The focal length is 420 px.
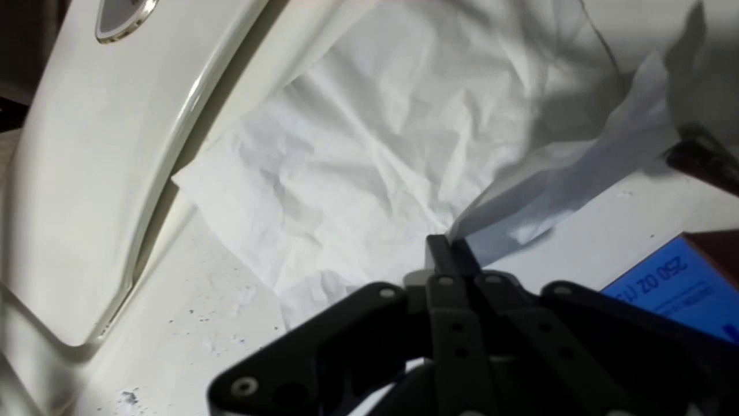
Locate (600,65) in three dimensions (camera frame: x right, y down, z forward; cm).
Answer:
(9.8, -6.3, 18.2)

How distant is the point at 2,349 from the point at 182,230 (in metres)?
0.26

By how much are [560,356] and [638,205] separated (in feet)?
0.55

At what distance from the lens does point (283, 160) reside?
0.21 metres

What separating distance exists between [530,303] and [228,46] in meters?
0.18

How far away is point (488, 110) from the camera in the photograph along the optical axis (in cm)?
18.3

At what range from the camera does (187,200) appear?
9.63 inches

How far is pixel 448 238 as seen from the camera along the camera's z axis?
0.16 m

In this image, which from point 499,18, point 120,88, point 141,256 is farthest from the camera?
point 141,256

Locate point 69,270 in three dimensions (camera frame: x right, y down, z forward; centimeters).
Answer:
(-21.3, 4.1, 29.8)

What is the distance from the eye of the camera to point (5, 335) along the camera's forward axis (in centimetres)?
35.6

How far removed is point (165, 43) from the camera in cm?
21.6

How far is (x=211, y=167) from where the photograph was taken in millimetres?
221

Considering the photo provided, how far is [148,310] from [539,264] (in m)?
0.25

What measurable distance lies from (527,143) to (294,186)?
0.11m

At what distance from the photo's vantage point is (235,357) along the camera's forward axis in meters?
0.29

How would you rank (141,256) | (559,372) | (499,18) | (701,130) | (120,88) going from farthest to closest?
(141,256) > (120,88) > (701,130) > (499,18) > (559,372)

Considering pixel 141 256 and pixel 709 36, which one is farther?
pixel 141 256

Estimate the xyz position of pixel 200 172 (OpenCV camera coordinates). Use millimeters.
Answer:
(-91, -20, 223)

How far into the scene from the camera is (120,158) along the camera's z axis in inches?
9.78

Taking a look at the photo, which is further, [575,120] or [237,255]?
[237,255]

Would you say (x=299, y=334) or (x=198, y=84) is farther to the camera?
(x=198, y=84)

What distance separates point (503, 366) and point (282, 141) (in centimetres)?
15.3
